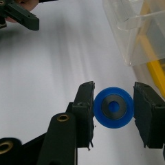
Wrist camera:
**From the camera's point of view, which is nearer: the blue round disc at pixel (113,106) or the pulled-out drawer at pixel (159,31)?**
The blue round disc.

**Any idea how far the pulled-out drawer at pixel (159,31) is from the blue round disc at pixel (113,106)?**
Around 8.8 cm.

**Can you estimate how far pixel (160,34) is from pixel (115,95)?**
Around 8.6 cm.

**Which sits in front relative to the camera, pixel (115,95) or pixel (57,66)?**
Pixel (115,95).

